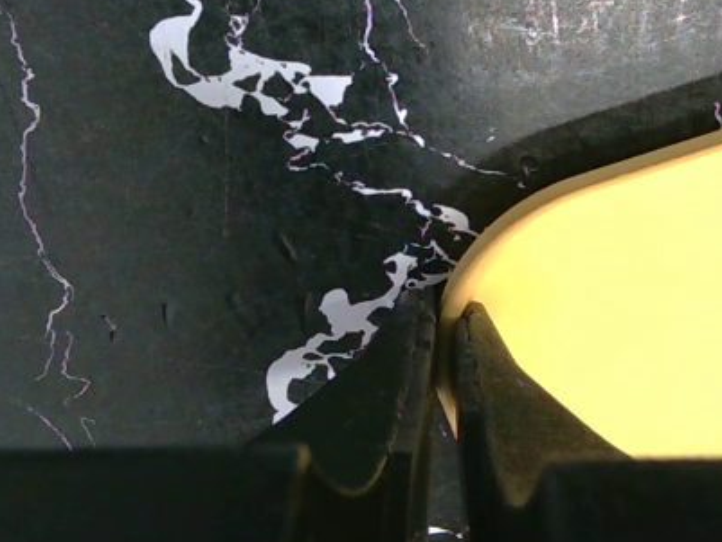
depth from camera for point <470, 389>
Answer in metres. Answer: I'd estimate 0.10 m.
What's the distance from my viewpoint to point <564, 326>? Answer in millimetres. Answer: Around 153 mm.
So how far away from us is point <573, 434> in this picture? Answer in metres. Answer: Point <573, 434> sits about 0.08 m away.
